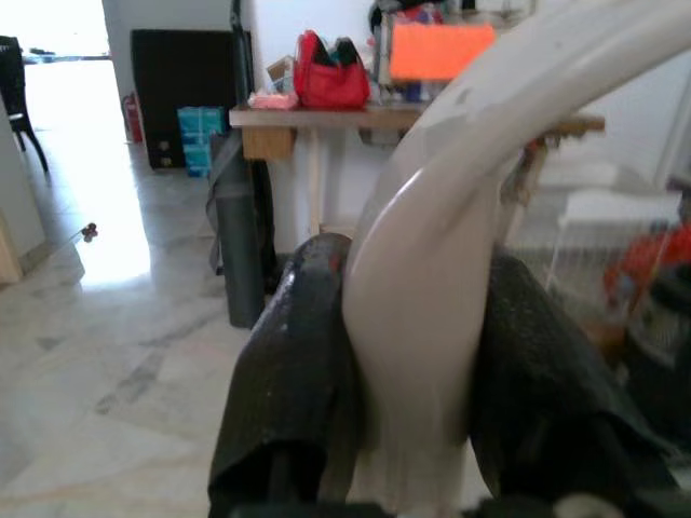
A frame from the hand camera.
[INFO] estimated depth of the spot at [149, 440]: 1.044 m
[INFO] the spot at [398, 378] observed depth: 0.064 m
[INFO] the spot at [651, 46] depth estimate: 0.068 m
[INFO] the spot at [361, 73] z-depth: 1.168 m
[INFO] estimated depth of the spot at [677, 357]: 0.985 m
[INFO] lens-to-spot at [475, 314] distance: 0.061 m
